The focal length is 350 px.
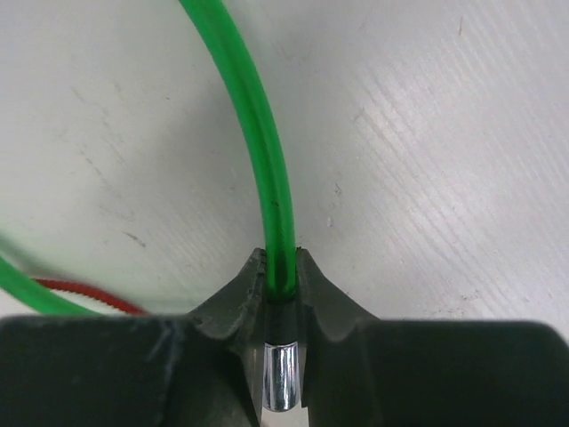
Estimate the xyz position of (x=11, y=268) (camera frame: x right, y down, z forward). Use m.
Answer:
(-0.143, 0.027, 0.178)

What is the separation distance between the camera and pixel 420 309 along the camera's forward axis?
0.171m

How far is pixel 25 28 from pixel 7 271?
4.61 inches

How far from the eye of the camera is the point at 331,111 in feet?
0.474

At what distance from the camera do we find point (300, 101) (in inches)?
5.69

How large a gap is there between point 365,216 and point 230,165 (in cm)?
6.6

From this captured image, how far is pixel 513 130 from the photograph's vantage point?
139 mm

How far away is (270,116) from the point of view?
128mm

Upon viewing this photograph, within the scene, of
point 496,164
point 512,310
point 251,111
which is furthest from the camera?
point 512,310

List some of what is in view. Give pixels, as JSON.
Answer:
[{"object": "green cable", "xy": [259, 124]}]

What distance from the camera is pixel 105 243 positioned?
0.583 feet

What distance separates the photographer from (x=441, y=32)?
130 mm

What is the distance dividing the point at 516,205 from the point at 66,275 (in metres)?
0.227

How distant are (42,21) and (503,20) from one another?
0.185 meters

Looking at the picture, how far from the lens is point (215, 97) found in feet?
0.484

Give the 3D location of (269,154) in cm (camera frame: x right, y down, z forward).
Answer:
(-0.6, -2.3, 12.8)

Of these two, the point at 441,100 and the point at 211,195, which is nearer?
the point at 441,100

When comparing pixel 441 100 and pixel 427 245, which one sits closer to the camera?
pixel 441 100
